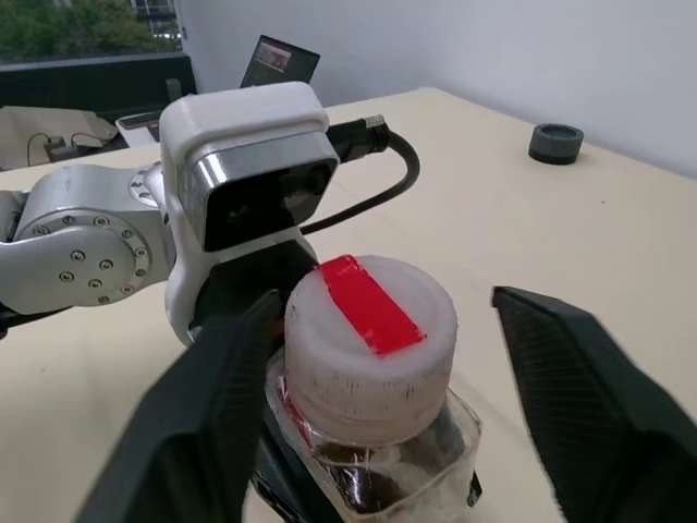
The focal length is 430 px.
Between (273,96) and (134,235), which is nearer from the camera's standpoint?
(273,96)

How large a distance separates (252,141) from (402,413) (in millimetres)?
85

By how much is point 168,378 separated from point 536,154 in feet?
2.13

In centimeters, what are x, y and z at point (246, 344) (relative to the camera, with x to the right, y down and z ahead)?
(-1.8, 1.6, 7.9)

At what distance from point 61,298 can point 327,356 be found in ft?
0.59

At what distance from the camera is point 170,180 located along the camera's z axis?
13.9 cm

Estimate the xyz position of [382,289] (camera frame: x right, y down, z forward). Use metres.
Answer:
(0.010, 0.008, 0.114)

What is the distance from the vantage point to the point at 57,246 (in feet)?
0.65

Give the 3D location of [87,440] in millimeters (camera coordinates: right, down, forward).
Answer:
(-164, 117, 274)

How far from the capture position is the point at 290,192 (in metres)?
0.14

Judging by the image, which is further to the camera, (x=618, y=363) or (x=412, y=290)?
(x=412, y=290)

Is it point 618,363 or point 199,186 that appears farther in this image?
point 199,186

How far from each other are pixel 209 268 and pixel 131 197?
8.2cm

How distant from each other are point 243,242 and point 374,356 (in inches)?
3.18

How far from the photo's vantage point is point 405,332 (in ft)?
0.34

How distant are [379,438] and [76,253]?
0.568 feet

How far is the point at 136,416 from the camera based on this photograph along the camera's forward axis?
6.4 centimetres

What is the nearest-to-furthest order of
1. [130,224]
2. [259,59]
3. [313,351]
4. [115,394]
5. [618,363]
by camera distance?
[618,363]
[313,351]
[130,224]
[115,394]
[259,59]

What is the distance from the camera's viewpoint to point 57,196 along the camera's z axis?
8.08 inches

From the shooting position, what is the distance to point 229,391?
68mm

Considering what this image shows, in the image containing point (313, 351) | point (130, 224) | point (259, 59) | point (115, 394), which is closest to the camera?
point (313, 351)

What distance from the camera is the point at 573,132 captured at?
61.9 centimetres

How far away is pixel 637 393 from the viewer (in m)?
0.06
